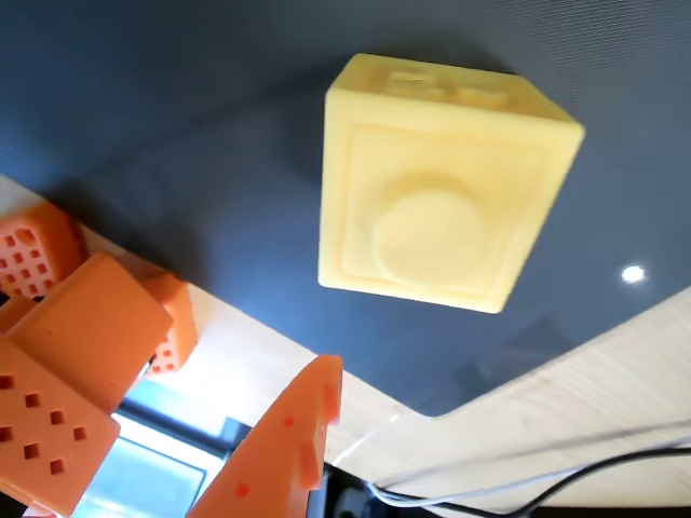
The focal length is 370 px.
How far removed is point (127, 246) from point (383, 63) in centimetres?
14.8

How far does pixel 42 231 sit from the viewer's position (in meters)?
0.161

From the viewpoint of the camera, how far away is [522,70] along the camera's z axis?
10.4 centimetres

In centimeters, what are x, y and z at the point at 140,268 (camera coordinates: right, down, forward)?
(-10.3, 0.2, 19.1)

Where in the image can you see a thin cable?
(563,480)

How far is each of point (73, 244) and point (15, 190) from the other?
33mm

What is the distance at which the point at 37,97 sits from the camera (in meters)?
0.135

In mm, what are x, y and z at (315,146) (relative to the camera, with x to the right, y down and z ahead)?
(-10, -41, 130)

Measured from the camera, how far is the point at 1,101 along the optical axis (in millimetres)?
138

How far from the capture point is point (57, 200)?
167 millimetres

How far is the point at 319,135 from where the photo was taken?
0.127m

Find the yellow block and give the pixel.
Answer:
[442, 221]

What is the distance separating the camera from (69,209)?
0.170 metres

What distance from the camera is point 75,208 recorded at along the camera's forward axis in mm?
169
